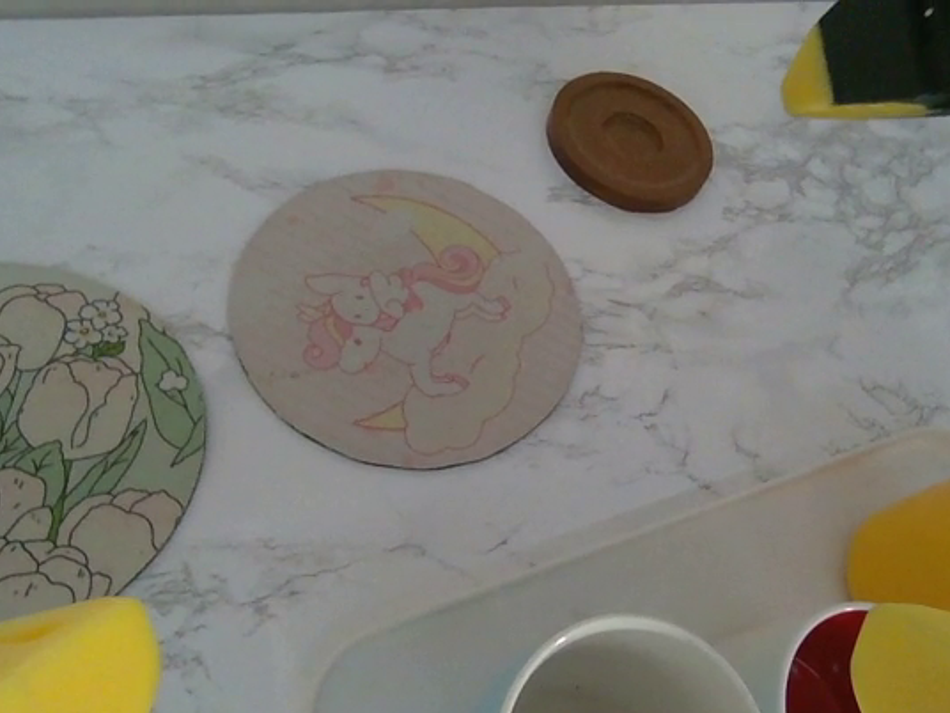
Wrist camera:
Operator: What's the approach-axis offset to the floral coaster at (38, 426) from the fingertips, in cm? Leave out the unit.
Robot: 18.0
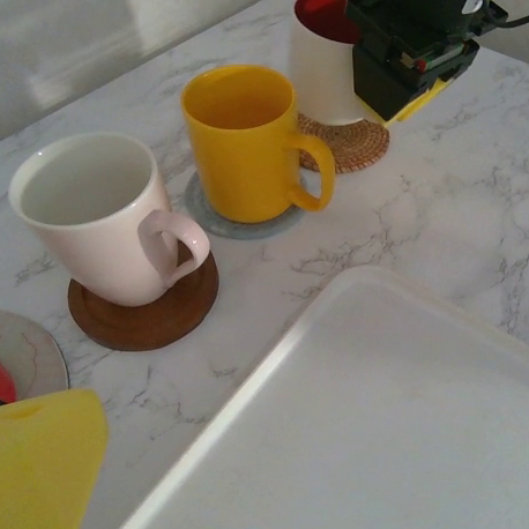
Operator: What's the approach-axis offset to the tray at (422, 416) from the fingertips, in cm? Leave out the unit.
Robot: 14.0
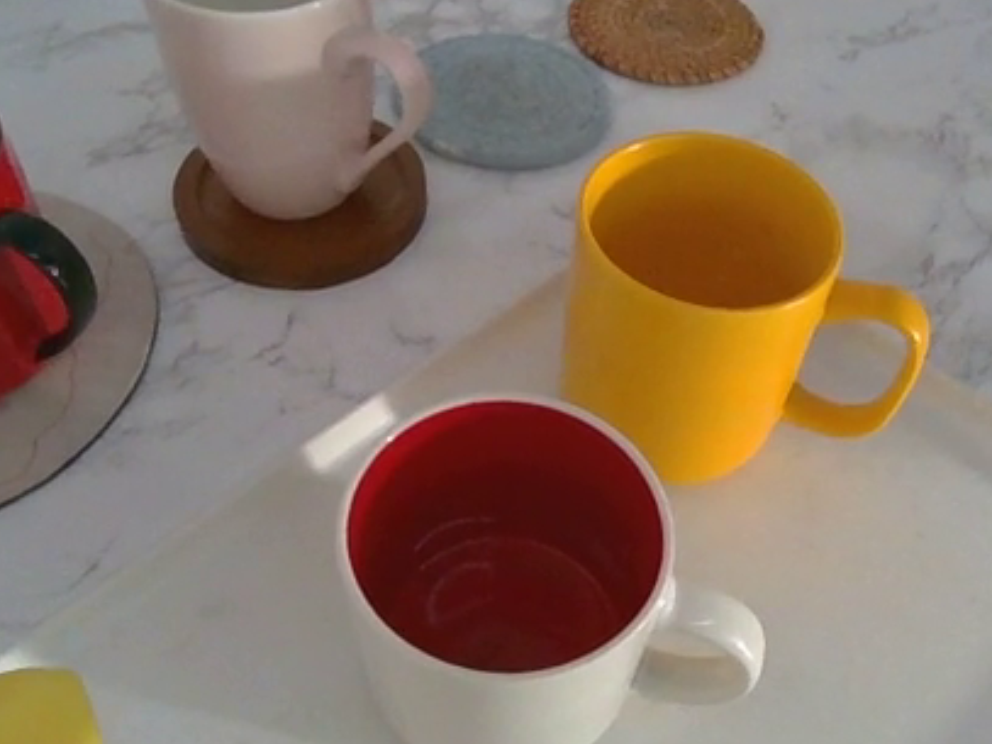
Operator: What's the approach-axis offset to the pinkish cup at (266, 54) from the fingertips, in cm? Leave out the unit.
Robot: 27.9
